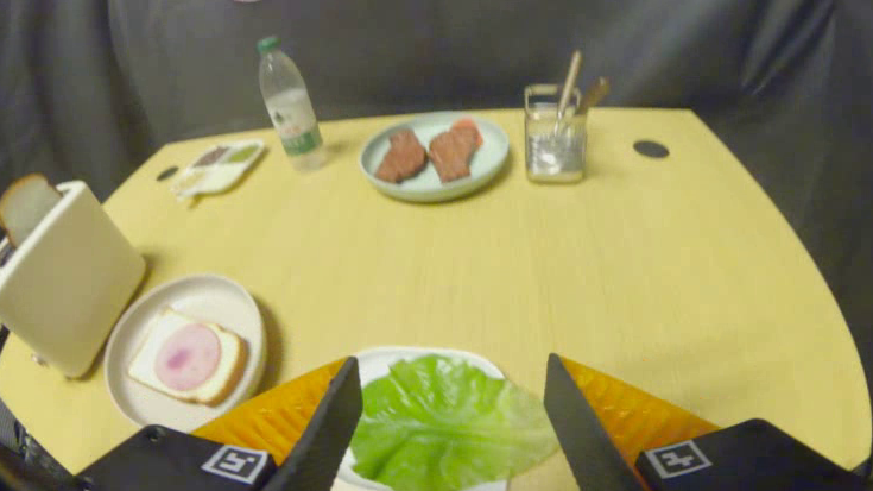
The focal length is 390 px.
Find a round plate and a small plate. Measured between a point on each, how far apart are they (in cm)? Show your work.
Round plate: pixel (423, 189), depth ≈ 47.3 cm
Small plate: pixel (375, 358), depth ≈ 29.4 cm
Offset in the image plane ≈ 17.2 cm
Depth offset = 47.3 − 29.4 = 17.9 cm
Total distance = √(offset in the image plane² + depth offset²) = √(17.2² + 17.9²) = 24.8 cm
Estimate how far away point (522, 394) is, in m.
0.261
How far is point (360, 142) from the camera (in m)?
0.656
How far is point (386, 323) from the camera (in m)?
0.337
